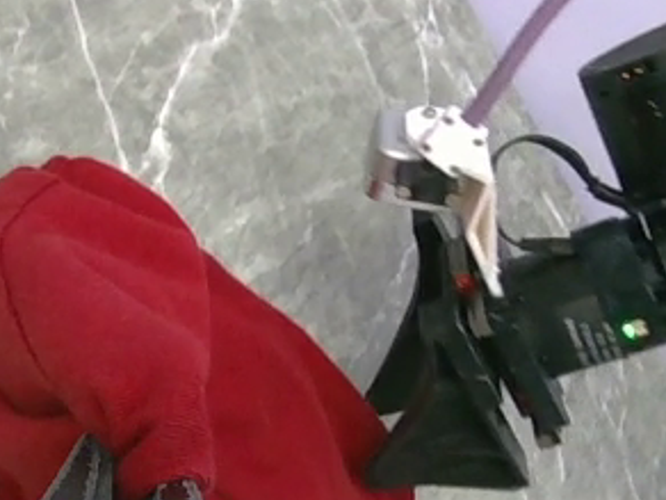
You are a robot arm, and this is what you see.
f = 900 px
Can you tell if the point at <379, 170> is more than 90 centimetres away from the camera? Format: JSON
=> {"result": false}
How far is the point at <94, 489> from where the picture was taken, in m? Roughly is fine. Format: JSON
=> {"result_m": 0.11}
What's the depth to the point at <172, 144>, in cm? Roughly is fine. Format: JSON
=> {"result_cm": 49}
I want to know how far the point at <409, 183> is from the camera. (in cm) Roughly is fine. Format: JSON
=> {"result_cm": 37}
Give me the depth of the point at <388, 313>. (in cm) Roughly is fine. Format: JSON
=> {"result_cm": 55}
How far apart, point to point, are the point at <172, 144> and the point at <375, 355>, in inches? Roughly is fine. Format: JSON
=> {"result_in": 7}
